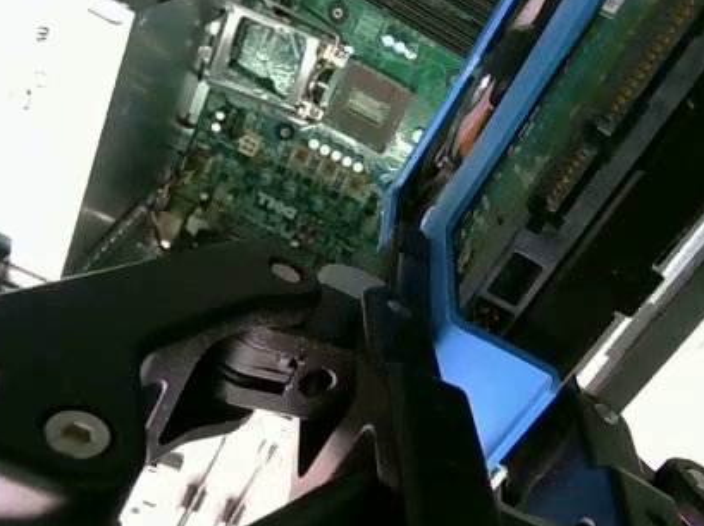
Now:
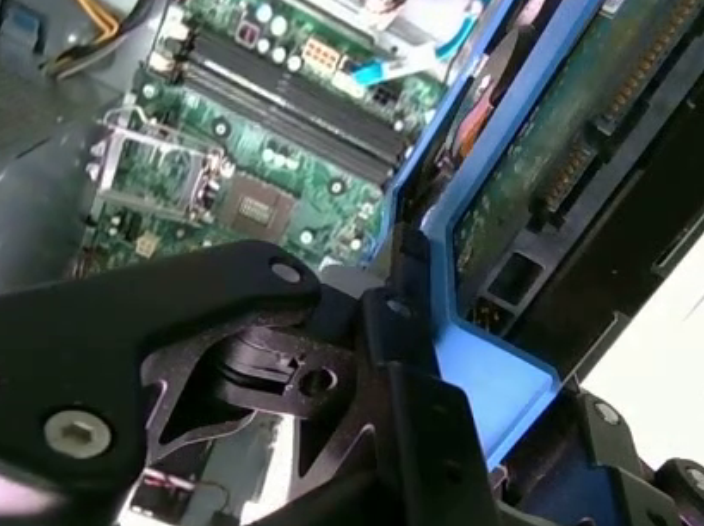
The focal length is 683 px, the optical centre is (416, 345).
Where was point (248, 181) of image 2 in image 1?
[363, 72]
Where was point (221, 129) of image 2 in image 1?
[337, 13]
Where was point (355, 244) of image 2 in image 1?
hidden
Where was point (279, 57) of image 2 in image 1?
out of view
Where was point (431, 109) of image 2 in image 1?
out of view
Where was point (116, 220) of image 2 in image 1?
[220, 115]
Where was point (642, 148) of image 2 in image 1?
moved
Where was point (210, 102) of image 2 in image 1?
out of view
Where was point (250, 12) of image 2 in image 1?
out of view
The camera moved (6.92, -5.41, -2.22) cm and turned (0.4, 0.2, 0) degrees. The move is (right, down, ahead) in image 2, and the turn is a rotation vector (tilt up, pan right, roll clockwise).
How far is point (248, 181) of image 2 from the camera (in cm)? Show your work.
Same point in image 1: (363, 72)
Lens distortion: small
Corrected for the turn = (363, 72) rotated by (-0.4, -0.2, 0) degrees = (361, 77)
Shift in x = 361 - 248 = 113 px
Pixels from centre = 361 - 416 = -55 px
Depth = (focal length · move right - pixels from centre · move ahead) / shift = (683 · 6.92 - (-55) · (-2.22)) / 113 = (4726.36 - 122.1) / 113 = 4604.26 / 113 = 40.7 cm
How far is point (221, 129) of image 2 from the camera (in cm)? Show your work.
Same point in image 1: (337, 13)
Lens distortion: small
Corrected for the turn = (337, 13) rotated by (-0.4, -0.2, 0) degrees = (335, 19)
Shift in x = 335 - 221 = 114 px
Pixels from centre = 335 - 416 = -81 px
Depth = (focal length · move right - pixels from centre · move ahead) / shift = (683 · 6.92 - (-81) · (-2.22)) / 114 = (4726.36 - 179.82) / 114 = 4546.54 / 114 = 39.9 cm
